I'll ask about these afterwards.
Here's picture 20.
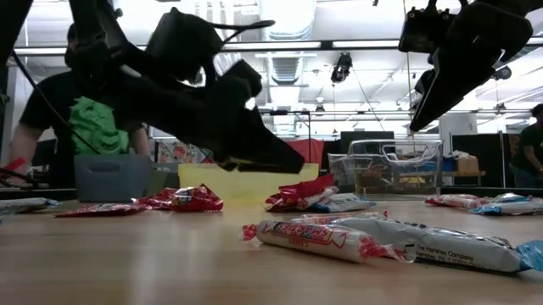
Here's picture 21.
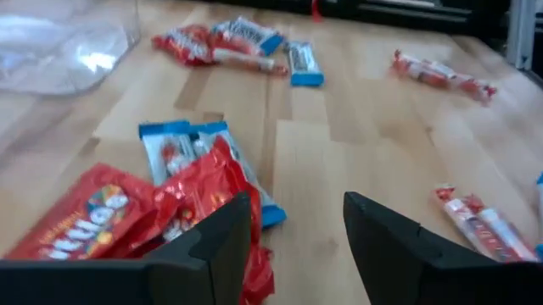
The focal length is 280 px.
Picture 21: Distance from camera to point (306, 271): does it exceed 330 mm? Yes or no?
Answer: No
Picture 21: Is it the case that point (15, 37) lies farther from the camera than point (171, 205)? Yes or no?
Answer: Yes
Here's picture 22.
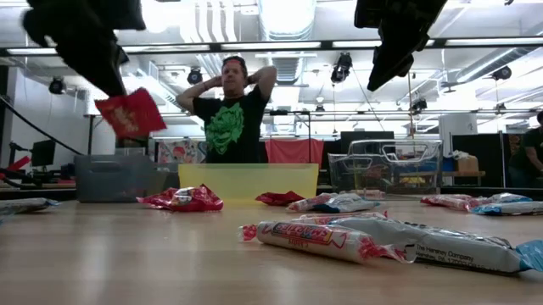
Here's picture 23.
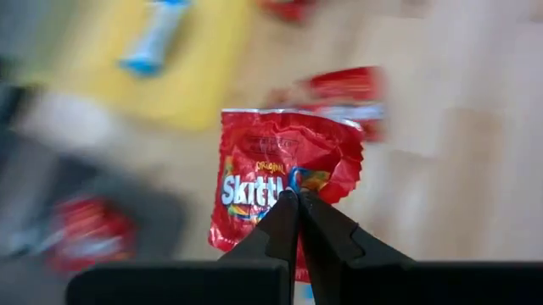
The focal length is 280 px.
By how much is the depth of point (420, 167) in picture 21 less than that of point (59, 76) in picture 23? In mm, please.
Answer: 114 mm
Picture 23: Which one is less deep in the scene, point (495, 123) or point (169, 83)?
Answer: Point (495, 123)
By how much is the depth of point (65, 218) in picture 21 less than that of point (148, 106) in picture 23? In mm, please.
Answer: 168 mm
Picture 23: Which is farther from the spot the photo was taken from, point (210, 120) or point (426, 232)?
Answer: Point (210, 120)
